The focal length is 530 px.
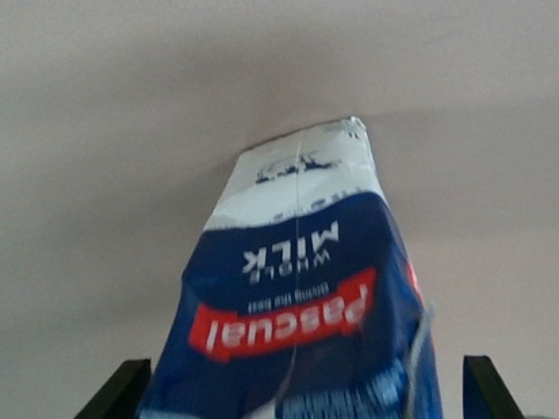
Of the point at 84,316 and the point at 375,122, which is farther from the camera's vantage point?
the point at 84,316

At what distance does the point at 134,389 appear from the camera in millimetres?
145

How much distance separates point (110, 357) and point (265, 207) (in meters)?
0.213

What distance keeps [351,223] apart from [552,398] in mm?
299

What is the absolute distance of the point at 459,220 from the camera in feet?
1.036

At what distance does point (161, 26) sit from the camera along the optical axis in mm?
274

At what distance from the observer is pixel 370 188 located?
200 mm

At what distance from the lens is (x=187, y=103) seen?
291 mm

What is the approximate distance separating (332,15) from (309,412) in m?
0.214

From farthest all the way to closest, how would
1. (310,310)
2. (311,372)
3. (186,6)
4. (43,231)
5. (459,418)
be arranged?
(459,418) > (43,231) > (186,6) > (310,310) > (311,372)

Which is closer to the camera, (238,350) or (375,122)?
(238,350)

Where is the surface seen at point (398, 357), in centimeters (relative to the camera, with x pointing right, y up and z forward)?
(2.7, -3.3, 11.7)

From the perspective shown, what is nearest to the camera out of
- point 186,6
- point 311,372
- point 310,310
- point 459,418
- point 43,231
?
point 311,372

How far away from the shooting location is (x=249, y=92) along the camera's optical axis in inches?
11.30

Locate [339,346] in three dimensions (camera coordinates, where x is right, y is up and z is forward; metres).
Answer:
(0.014, -0.032, 0.126)

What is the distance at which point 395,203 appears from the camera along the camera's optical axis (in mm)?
312

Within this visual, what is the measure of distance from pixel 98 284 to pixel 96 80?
0.128 meters

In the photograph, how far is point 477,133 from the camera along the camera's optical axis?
29.2 cm

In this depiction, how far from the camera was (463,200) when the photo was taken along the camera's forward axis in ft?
1.017

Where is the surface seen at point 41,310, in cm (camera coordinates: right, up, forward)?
(-14.7, -6.2, 35.0)

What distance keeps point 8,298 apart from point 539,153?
336mm

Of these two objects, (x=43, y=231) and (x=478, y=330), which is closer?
(x=43, y=231)

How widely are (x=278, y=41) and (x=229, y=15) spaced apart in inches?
1.10
